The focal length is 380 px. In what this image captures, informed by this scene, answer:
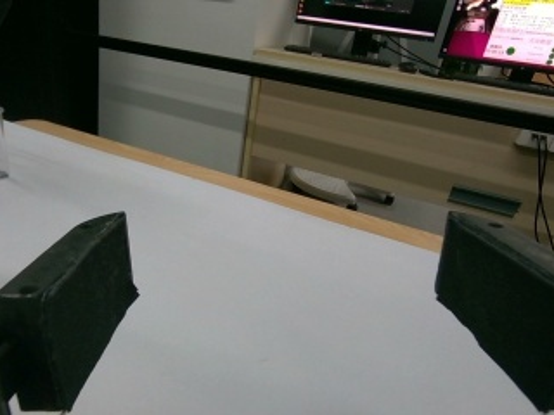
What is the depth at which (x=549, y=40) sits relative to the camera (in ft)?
4.570

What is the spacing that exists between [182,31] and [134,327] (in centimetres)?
147.5

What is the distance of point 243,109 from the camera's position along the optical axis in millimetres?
1510

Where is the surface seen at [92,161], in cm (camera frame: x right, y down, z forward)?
(-23.8, -5.9, 47.0)

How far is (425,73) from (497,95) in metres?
0.269

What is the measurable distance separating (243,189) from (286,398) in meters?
0.347

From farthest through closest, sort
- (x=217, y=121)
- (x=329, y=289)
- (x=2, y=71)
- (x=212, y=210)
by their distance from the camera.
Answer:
(x=217, y=121) > (x=2, y=71) > (x=212, y=210) > (x=329, y=289)

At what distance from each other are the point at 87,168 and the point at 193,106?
1.200m

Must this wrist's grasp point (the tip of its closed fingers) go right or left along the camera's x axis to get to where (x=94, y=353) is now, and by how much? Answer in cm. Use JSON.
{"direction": "left", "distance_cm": 4.0}

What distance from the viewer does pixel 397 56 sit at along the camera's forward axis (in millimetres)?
1964

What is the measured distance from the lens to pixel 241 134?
1.549m

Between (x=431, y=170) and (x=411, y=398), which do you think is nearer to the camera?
(x=411, y=398)

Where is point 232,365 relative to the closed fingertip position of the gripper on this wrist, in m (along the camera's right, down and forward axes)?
(-0.028, 0.087, 0.108)

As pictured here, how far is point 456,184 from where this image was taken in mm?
1370

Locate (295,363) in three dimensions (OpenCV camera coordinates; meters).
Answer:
(0.011, 0.096, 0.231)

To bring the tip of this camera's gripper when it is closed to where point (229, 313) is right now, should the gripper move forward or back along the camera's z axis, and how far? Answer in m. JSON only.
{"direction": "forward", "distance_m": 0.148}

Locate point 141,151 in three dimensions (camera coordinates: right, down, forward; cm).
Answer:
(-22.1, -9.2, 59.8)

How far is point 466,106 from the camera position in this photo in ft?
3.212

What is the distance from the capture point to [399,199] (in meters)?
2.284

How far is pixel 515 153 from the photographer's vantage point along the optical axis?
4.152 ft

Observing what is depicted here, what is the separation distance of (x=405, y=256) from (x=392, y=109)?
108.7 centimetres

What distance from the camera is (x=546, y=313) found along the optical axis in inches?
2.79

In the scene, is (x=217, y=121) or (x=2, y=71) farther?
(x=217, y=121)

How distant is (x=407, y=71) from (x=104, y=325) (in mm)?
1484

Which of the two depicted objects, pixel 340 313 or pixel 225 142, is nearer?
pixel 340 313

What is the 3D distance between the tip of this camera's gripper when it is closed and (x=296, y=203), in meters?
0.401

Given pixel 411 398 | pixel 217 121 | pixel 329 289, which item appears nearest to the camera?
pixel 411 398
